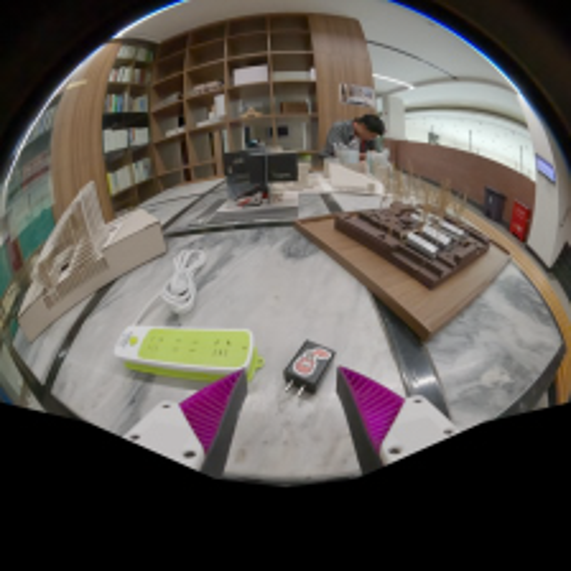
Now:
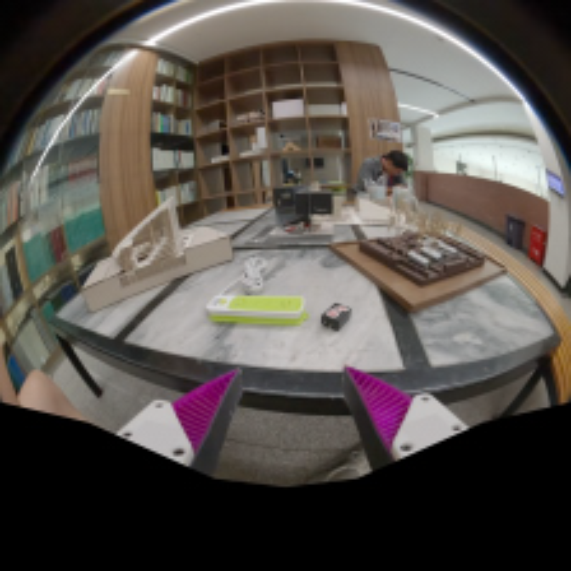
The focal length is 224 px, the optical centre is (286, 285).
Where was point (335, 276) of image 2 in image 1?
[303, 274]
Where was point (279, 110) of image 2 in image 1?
[240, 77]
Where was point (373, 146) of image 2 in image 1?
[343, 111]
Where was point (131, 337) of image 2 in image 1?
[55, 387]
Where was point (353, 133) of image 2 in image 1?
[320, 98]
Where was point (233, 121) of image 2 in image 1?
[189, 91]
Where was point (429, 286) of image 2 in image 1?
[441, 288]
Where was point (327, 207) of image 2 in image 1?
[290, 172]
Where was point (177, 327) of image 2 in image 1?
[91, 376]
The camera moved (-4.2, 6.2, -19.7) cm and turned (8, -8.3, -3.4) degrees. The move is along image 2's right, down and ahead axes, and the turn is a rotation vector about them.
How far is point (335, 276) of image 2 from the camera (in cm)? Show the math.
In image 1: (303, 274)
Lens distortion: small
Without the rotation = (303, 274) rotated by (-8, 8.3, 3.4) degrees = (336, 308)
Disparity in y = 308 − 276 = 32 px
Pixels from centre = 308 − 285 = 23 px
Depth = (focal length × move down − pixels from centre × move ahead) / disparity = (224 × 6.2 − 23 × (-19.7)) / 32 = (1388.8 − (-453.1)) / 32 = 1841.9 / 32 = 57.6 cm
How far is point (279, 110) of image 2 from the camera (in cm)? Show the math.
In image 1: (240, 77)
Lens distortion: too large to triangulate
Estimated depth ≈ 233.0 cm
